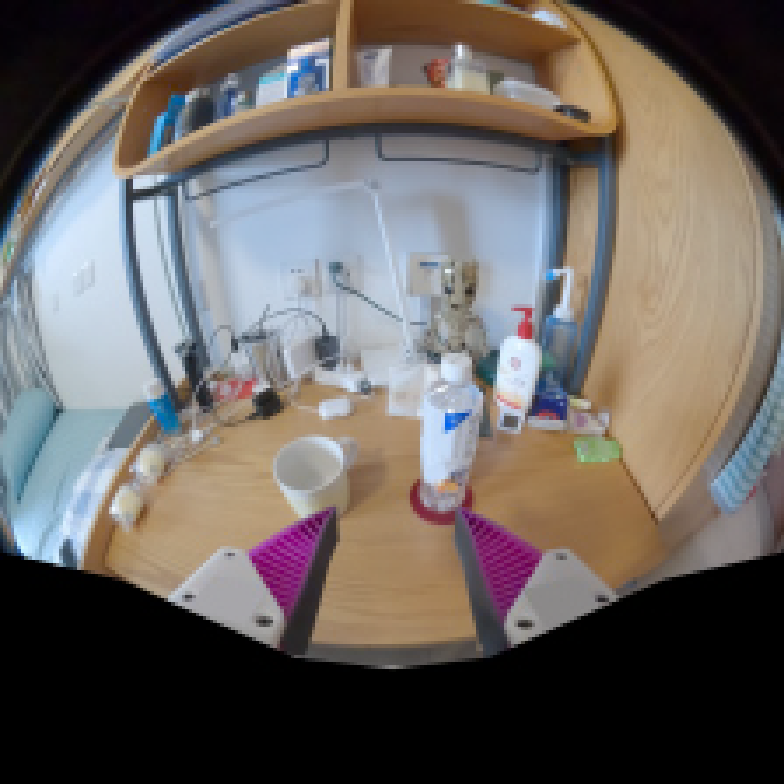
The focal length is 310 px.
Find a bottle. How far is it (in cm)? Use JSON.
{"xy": [453, 404], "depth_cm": 27.8}
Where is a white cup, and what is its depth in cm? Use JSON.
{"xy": [313, 474], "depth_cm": 39.4}
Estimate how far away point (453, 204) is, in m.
0.535
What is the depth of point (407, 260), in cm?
55.6
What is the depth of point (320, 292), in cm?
62.3
